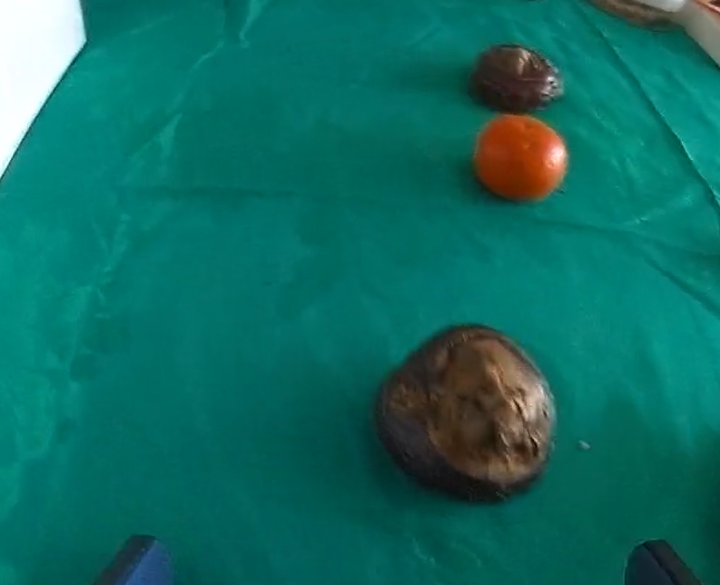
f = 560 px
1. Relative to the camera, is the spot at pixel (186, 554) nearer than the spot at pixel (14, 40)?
Yes
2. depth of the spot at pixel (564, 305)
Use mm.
167 mm, roughly.
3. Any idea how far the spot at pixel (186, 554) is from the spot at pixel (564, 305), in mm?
Estimated: 130 mm.
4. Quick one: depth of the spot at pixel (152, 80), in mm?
236 mm.
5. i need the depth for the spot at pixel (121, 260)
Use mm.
165 mm, roughly.
